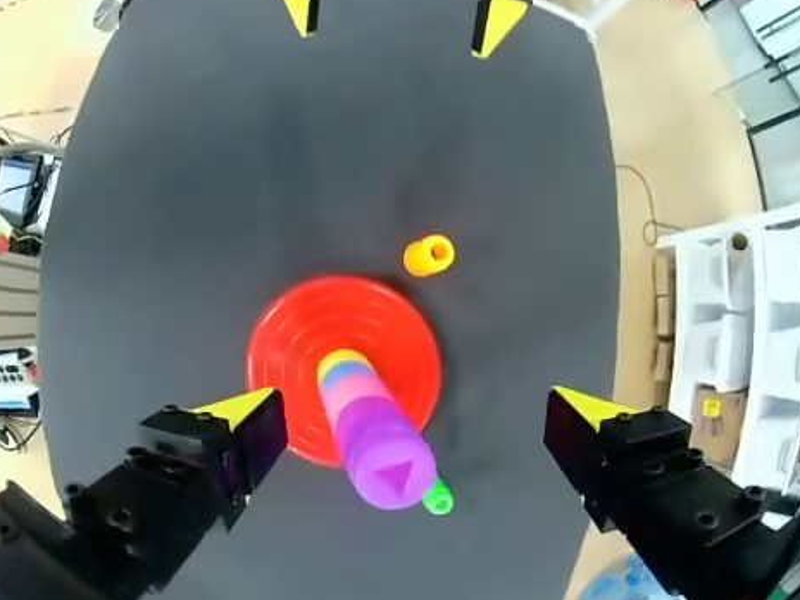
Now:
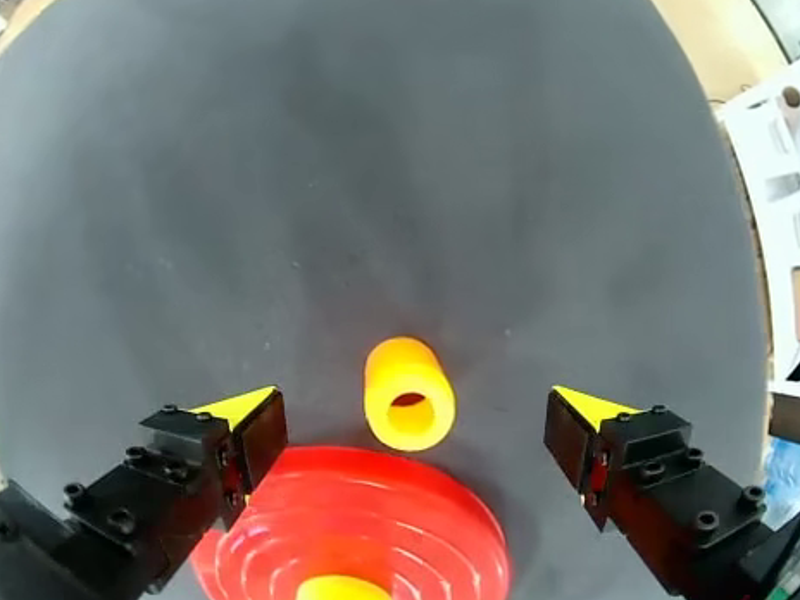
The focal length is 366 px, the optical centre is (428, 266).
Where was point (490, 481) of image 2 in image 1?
[443, 334]
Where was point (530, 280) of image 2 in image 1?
[490, 244]
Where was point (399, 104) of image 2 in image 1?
[462, 149]
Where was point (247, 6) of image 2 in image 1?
[407, 60]
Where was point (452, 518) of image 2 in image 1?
[427, 333]
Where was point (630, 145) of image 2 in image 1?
[558, 208]
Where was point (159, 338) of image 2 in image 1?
[307, 199]
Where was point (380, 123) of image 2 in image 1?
[451, 154]
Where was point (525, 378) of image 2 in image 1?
[474, 286]
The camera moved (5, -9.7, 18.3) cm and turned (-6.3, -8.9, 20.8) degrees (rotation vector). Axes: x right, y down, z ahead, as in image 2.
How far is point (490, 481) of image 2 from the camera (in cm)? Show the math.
In image 1: (443, 334)
Lens distortion: too large to triangulate
Depth ~ 15.6 cm
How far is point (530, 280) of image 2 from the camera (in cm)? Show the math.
In image 1: (490, 244)
Lens distortion: small
Corrected for the turn = (490, 244) rotated by (6.3, 8.9, -20.8) degrees = (531, 170)
Shift in y = 170 - 280 = -110 px
Pixels from centre = 170 - 266 = -96 px
Depth = (focal length * move down - pixels from centre * move ahead) / shift = (366 * (-9.7) - (-96) * 18.3) / (-110) = (-3550.2 - (-1756.8)) / (-110) = -1793.4 / (-110) = 16.3 cm
